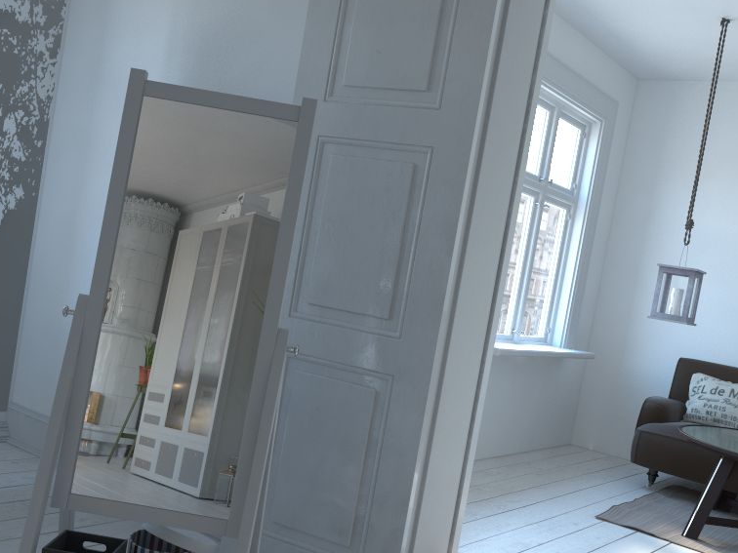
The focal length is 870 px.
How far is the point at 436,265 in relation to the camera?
265 cm

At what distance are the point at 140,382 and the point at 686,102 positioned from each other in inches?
207

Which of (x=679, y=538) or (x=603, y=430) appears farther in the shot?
(x=603, y=430)

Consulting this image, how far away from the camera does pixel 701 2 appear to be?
4.77 meters

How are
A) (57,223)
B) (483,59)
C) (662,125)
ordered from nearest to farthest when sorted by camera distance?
1. (483,59)
2. (57,223)
3. (662,125)

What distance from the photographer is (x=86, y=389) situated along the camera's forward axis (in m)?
2.20

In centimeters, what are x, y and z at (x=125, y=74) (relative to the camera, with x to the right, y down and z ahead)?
(-105, -87, 379)

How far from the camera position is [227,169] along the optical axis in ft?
7.39

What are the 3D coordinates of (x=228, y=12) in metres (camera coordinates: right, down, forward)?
(-0.54, -1.03, 3.44)

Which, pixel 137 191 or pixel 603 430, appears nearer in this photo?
pixel 137 191

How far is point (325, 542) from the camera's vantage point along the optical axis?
109 inches

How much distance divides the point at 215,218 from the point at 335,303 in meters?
0.67

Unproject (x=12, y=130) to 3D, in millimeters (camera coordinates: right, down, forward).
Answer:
(-1591, -651, 3925)

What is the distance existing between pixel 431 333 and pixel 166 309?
828 mm

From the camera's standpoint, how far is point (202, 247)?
2.24 meters

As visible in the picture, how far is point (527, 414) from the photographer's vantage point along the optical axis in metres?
5.90

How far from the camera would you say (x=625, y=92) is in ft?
21.0

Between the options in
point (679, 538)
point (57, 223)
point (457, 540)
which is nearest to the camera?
point (457, 540)

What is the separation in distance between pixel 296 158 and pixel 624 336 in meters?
4.74

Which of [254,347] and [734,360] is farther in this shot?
[734,360]

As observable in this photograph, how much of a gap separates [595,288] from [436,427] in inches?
162

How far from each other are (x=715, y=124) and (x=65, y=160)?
4.46m

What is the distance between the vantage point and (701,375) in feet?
18.9
